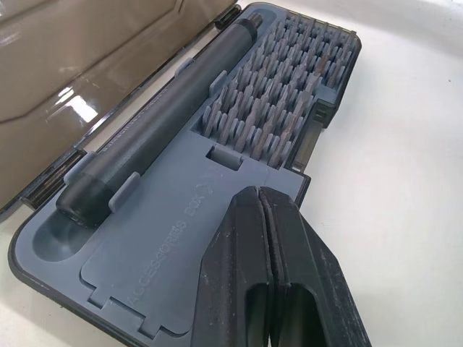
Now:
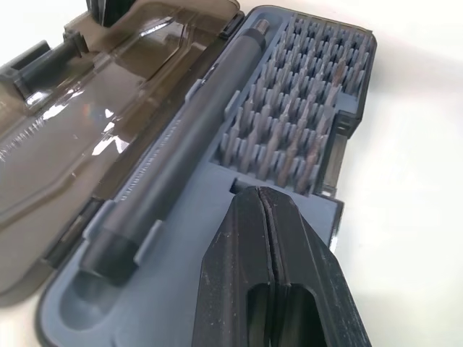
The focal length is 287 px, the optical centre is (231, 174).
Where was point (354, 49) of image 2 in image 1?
[338, 47]
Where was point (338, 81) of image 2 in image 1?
[319, 72]
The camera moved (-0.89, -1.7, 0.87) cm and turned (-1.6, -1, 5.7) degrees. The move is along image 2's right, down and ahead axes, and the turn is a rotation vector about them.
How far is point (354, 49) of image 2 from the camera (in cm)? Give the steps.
In image 1: (338, 47)
Lens distortion: small
With the camera's turn undone = (338, 47) rotated by (1.6, 1, -5.7) degrees = (331, 26)
Shift in x = 331 - 354 = -23 px
Pixels from centre = 331 - 231 = 100 px
Depth = (focal length * move right - pixels from centre * move ahead) / shift = (287 * (-0.89) - 100 * 0.87) / (-23) = (-255.43 - 87) / (-23) = -342.43 / (-23) = 14.9 cm
